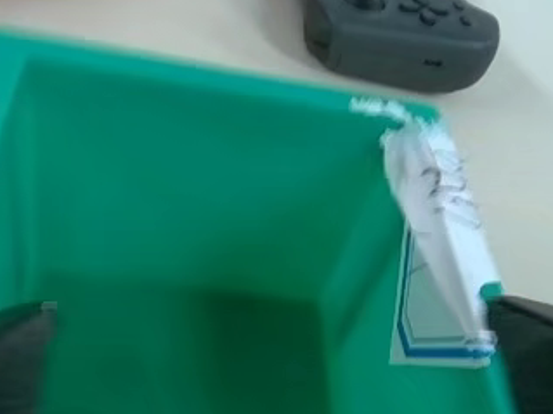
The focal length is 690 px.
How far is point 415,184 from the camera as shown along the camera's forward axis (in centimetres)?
17.6

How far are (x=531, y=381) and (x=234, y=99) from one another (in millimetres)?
120

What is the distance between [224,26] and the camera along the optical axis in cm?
39.3

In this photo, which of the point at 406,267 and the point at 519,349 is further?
the point at 406,267

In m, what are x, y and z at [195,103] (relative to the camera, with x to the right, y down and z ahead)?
(-0.022, -0.027, 0.187)

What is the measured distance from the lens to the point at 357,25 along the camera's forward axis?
352mm

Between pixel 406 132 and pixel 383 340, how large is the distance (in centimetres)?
5.7

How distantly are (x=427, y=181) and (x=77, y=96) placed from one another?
9.3 cm

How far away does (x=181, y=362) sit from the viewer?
0.210m

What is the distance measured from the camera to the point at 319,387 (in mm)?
217

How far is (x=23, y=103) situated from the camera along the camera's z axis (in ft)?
0.583

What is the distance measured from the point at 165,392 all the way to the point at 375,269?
7.2 centimetres

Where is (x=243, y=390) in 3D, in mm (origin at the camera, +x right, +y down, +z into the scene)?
(-10, 57, 209)

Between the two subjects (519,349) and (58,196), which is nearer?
(519,349)

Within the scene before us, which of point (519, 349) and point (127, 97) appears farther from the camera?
point (127, 97)

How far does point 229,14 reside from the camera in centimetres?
40.3

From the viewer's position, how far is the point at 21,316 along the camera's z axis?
0.300 feet

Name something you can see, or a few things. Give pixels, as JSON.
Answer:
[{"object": "teal bin", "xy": [132, 203]}]
